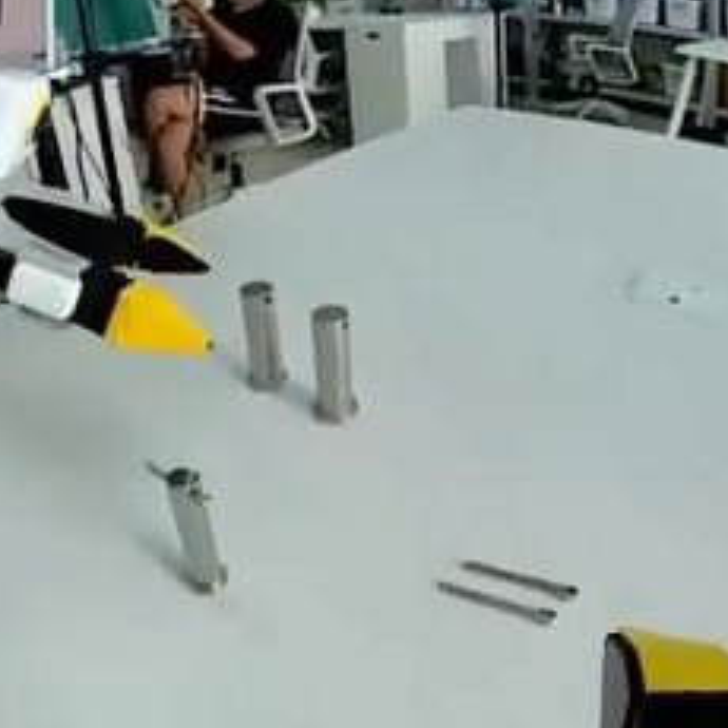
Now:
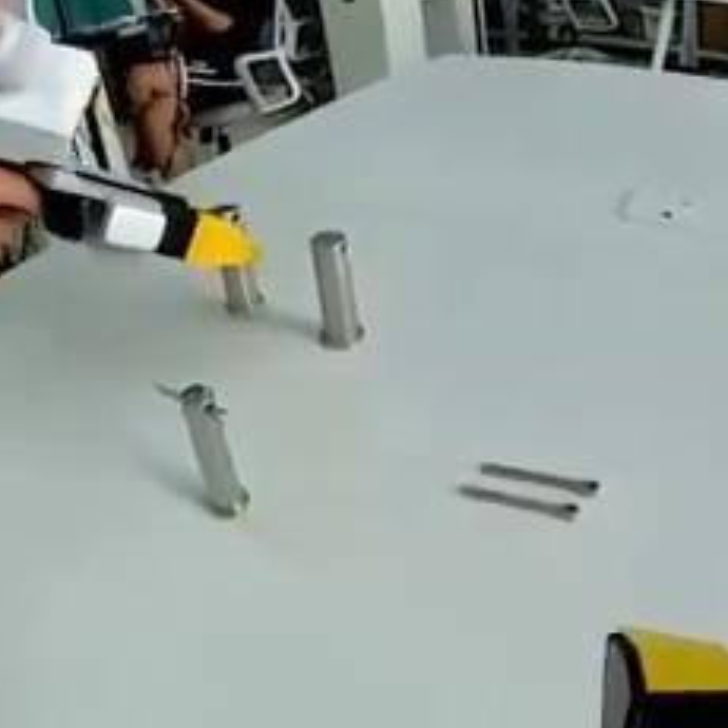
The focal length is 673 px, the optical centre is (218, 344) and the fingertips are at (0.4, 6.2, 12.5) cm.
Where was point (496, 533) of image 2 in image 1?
[475, 633]
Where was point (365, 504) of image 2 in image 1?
[345, 593]
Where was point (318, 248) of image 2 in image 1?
[319, 321]
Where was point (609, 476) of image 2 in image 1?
[589, 579]
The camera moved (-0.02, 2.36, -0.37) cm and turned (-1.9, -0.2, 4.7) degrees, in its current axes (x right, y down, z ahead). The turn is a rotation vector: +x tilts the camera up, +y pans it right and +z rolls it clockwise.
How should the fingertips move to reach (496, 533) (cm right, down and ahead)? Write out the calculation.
In image 1: (475, 633)
Lens distortion: too large to triangulate
Depth ≈ 24.2 cm
Right of the camera ≈ 11.0 cm
Down from the camera ≈ 7.4 cm
From the fingertips = (right, down, depth) − fingertips = (11.0, 7.4, 24.2) − (0.4, 6.2, 12.5) = (10.6, 1.2, 11.7) cm
Would the fingertips close on that exact spot? no
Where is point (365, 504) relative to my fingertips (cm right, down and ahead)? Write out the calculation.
In image 1: (345, 593)
Lens distortion: too large to triangulate
Depth ≈ 27.4 cm
Right of the camera ≈ 6.2 cm
Down from the camera ≈ 6.8 cm
From the fingertips = (right, down, depth) − fingertips = (6.2, 6.8, 27.4) − (0.4, 6.2, 12.5) = (5.8, 0.6, 14.9) cm
Would the fingertips close on that exact spot? no
